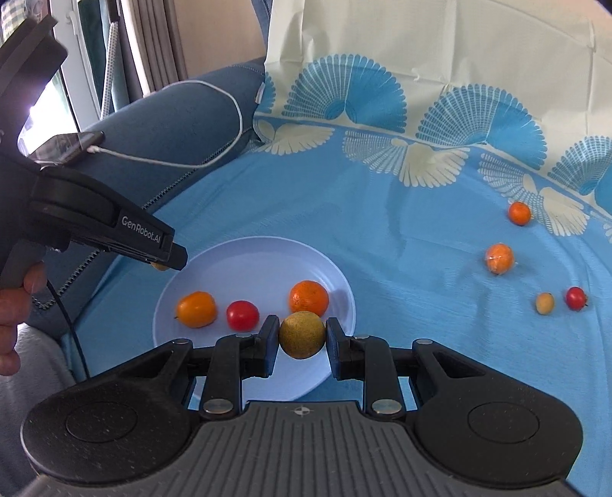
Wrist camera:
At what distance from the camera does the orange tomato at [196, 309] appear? 261 millimeters
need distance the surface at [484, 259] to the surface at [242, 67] 635 millimeters
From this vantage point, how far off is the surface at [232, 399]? 61 millimeters
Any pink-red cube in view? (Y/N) N
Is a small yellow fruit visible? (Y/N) Y
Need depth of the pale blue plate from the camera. 328 millimeters
